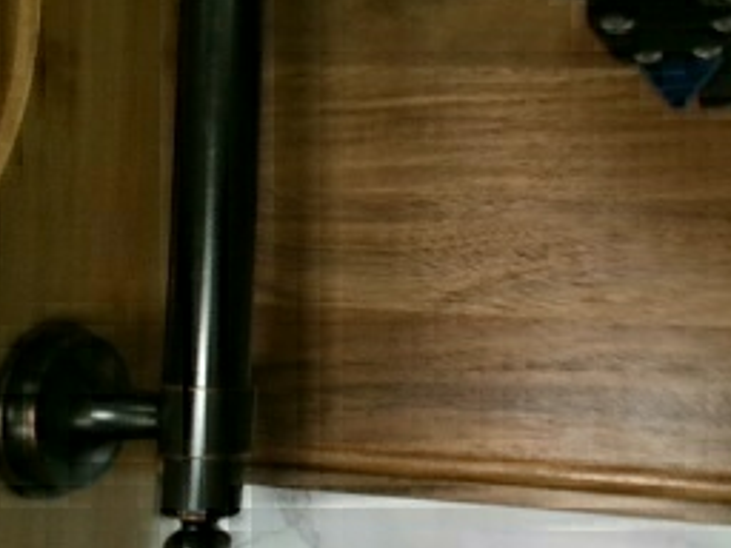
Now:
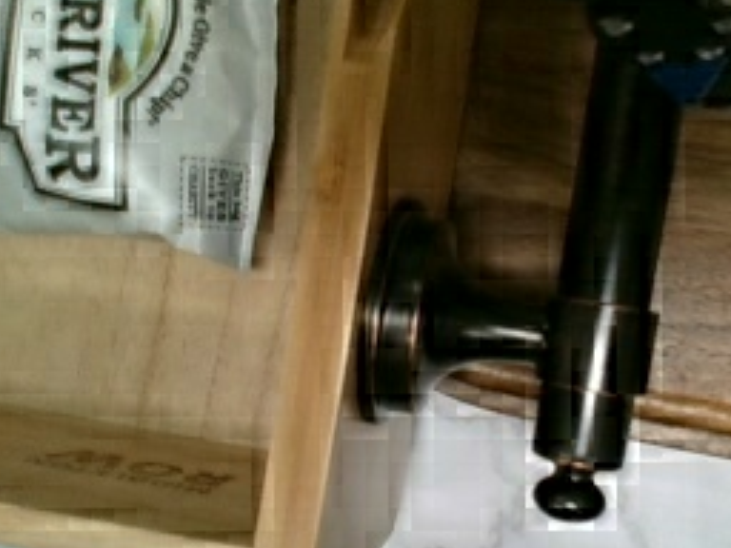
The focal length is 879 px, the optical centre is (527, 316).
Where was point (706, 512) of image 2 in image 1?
[381, 544]
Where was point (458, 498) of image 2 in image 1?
out of view
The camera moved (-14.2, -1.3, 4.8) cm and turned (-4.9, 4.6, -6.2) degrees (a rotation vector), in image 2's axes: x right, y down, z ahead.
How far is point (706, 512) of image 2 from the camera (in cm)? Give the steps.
In image 1: (381, 544)
Lens distortion: small
Corrected for the turn = (381, 544) rotated by (4.9, -4.6, 6.2) degrees = (291, 448)
Shift in x = 291 − 706 = -415 px
Pixels from centre = 291 − 527 = -236 px
Depth = (focal length × move right − pixels from centre × move ahead) ÷ shift = (879 × (-14.2) − (-236) × 4.8) ÷ (-415) = (-12481.8 − (-1132.8)) ÷ (-415) = -11349 ÷ (-415) = 27.3 cm
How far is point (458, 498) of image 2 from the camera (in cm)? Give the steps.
In image 1: out of view, so can't triangulate
Depth ≈ 28.0 cm
